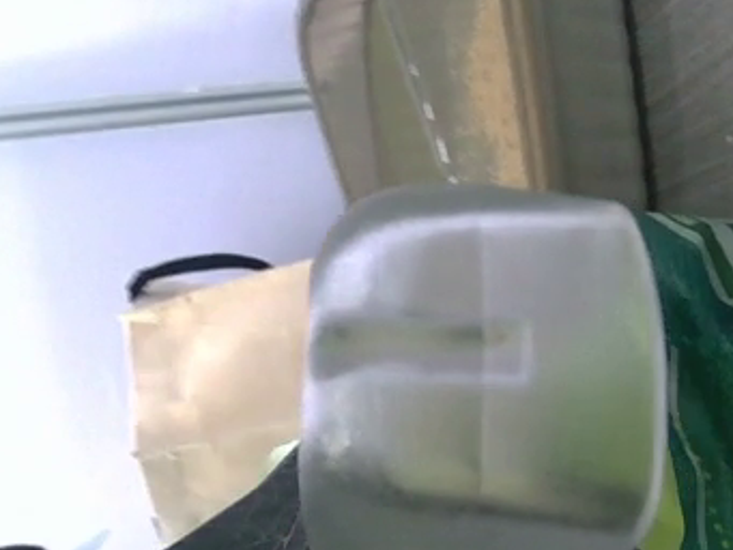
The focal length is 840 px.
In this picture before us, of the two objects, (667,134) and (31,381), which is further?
(31,381)

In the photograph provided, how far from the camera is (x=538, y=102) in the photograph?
359mm

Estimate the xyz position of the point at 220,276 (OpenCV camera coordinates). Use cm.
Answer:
(-13.8, 0.2, 82.0)

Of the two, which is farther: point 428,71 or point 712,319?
point 428,71

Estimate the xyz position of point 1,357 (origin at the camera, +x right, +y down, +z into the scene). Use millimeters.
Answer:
(-403, 93, 959)

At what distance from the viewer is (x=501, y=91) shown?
36.0cm

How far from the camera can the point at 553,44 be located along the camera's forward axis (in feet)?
1.180

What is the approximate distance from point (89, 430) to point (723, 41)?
2.719ft

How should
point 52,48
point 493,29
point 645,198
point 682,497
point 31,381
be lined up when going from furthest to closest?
1. point 31,381
2. point 52,48
3. point 645,198
4. point 493,29
5. point 682,497

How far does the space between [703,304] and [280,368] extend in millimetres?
475

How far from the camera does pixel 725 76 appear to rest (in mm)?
334

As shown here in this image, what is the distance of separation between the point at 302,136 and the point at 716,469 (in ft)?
3.025

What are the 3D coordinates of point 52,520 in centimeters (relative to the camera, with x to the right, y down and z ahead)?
(-34.8, 27.5, 94.6)

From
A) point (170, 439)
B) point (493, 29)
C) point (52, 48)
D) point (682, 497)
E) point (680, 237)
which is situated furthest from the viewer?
point (52, 48)

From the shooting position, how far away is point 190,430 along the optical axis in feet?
2.061

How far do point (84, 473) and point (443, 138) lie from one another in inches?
29.34

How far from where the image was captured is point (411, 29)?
366 millimetres

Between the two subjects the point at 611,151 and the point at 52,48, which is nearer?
the point at 611,151

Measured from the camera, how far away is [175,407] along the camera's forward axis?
641 mm

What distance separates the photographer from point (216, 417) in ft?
2.074

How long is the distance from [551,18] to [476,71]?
39 mm

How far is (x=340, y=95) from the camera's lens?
57.7 centimetres

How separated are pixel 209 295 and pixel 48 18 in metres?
0.309
